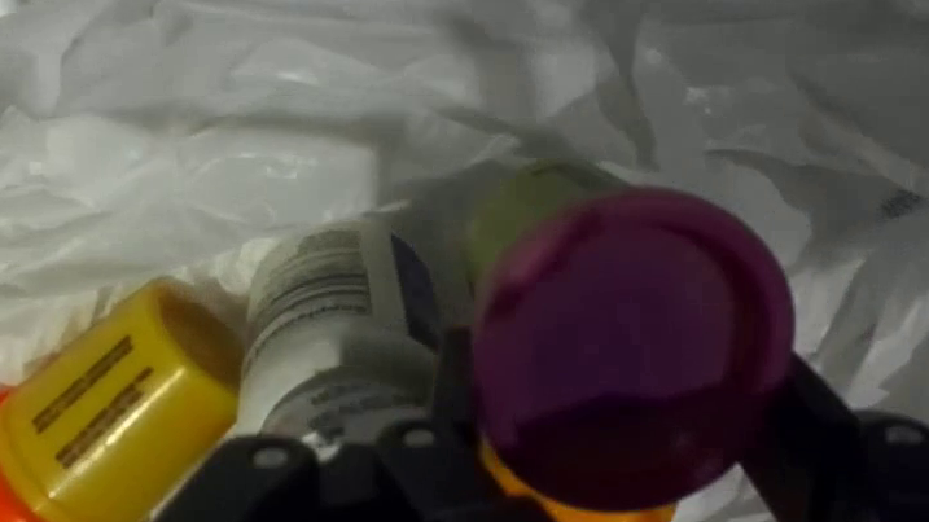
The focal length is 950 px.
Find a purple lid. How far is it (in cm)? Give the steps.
Location: (634, 350)
Opposite edges: (632, 187), (632, 510)
Apparent size = 510 − 187 = 323 px
Physical size ≈ 5.2 cm
Distance = focal length × physical size ÷ apparent size = 950 × 5.2 ÷ 323 = 15.3 cm
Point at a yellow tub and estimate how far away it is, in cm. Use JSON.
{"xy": [117, 421], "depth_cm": 21.1}
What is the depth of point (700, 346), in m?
0.151
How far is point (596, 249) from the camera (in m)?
0.145
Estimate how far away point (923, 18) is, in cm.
19.2
